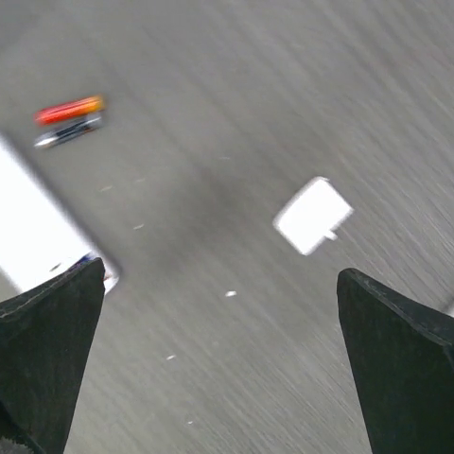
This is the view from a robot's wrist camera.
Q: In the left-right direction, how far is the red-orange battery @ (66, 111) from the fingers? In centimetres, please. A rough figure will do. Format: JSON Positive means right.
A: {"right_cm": -11}
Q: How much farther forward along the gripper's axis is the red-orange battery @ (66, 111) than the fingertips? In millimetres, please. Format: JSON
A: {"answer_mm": 154}
